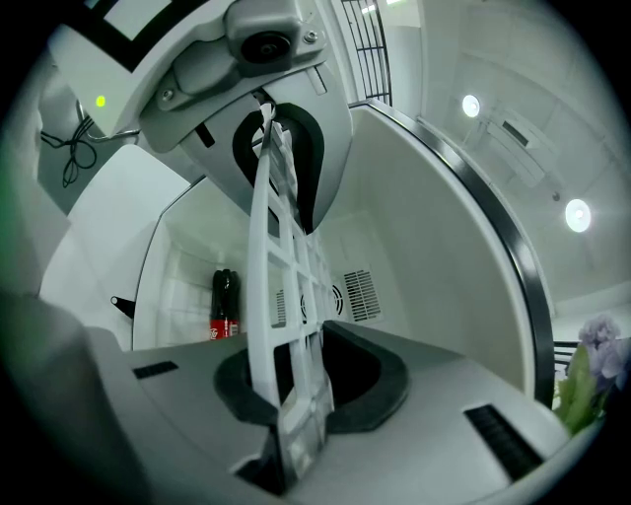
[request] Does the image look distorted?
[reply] Yes, a fisheye view with dark corners
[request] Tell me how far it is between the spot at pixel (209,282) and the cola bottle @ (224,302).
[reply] About 65 mm.
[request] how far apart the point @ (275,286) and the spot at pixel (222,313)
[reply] approx 131 mm
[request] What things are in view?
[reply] Gripper, white rack, dark bottle, white container, purple flowers, ceiling lights, black cable
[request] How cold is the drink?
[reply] I can't tell its temperature from a photo.
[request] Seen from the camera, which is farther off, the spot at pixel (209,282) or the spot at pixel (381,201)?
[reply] The spot at pixel (209,282).
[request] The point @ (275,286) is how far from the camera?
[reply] Depth: 316 mm.
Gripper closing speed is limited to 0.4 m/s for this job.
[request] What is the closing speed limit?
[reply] 0.4 m/s
